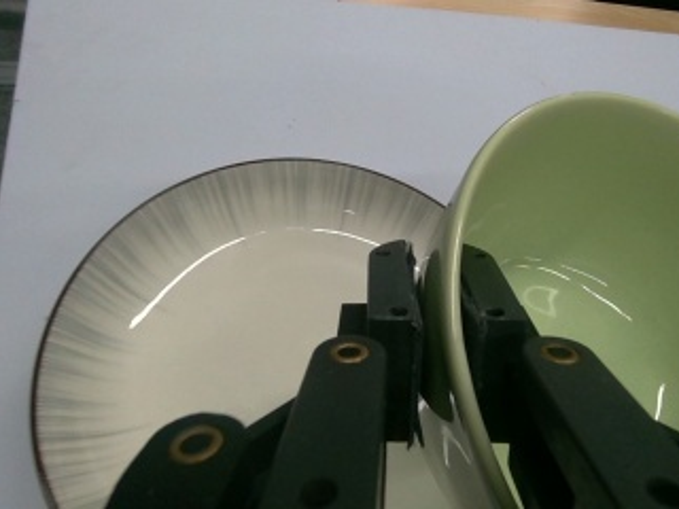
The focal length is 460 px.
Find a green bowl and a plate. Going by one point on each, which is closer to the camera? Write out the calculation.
Green bowl: at (658, 251), depth ~ 13.1 cm
Plate: at (196, 312), depth ~ 18.7 cm
Comparison: 13.1 < 18.7
Closer to the camera: green bowl
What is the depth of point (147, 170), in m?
0.227
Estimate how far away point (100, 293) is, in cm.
16.4
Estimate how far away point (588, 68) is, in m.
0.410
